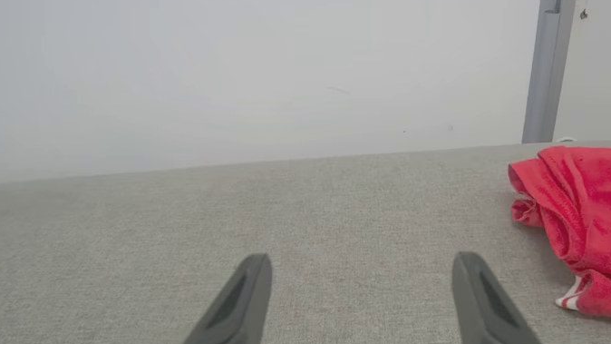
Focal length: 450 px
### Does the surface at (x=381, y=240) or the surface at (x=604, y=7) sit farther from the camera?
the surface at (x=604, y=7)

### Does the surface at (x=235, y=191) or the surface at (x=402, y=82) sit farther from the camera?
the surface at (x=402, y=82)

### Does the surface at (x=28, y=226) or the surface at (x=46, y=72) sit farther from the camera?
the surface at (x=46, y=72)

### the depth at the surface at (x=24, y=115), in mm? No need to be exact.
595 mm

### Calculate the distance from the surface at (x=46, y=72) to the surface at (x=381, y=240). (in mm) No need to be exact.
478 mm

